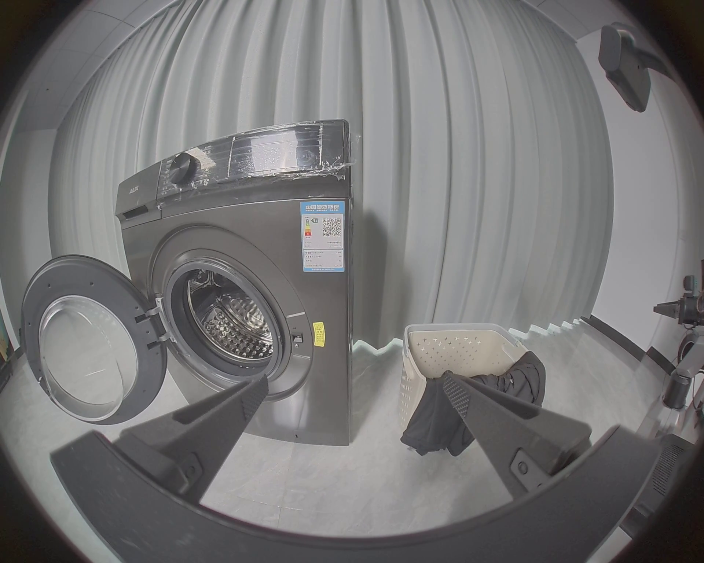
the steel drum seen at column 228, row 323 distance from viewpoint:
62.9cm
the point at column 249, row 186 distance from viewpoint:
25.7cm
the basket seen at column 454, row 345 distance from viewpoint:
62.4cm
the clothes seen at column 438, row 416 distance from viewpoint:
36.9cm
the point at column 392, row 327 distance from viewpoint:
99.0cm
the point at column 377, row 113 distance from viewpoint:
65.1cm
